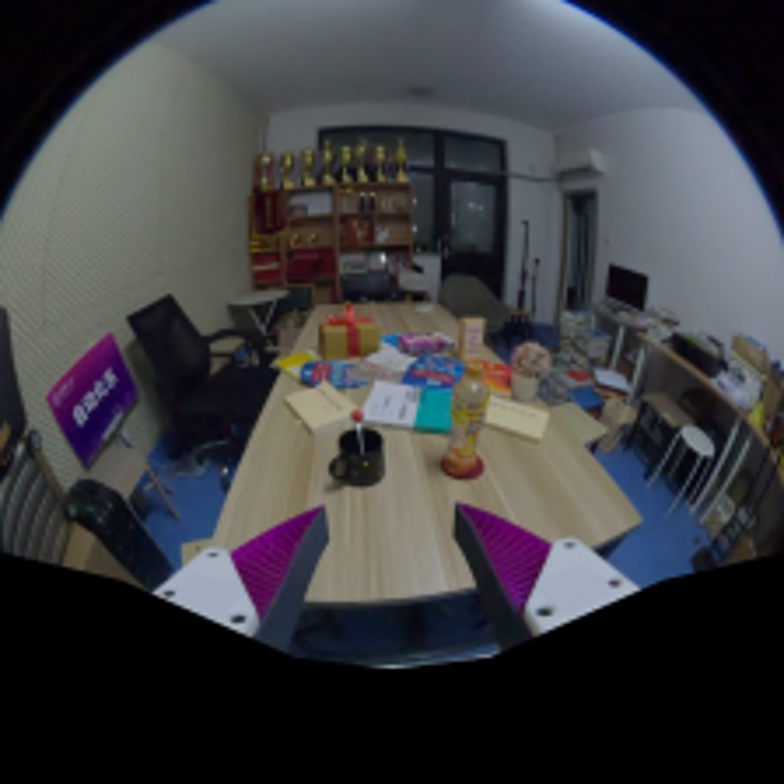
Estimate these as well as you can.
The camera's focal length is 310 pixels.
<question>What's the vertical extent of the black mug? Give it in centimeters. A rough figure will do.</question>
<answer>7 centimetres</answer>
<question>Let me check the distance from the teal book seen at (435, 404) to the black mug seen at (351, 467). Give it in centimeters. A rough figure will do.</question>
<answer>34 centimetres</answer>
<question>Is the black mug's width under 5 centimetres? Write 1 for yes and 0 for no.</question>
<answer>0</answer>
